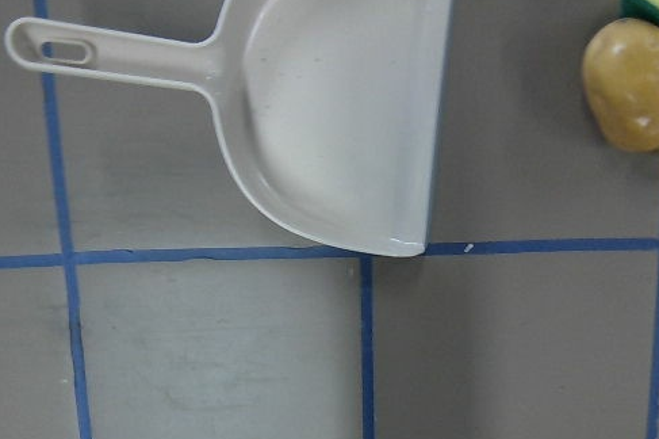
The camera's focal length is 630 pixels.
How much does the dustpan handle @ (99, 53) measure along its longest side (meters)? Round it.

~0.13 metres

the dustpan handle @ (99, 53) how wide
In meters, please. Round it.

~0.03 metres

How far is the dustpan handle @ (99, 53) from where the picture was taken (meters)? Round it.

~0.40 metres

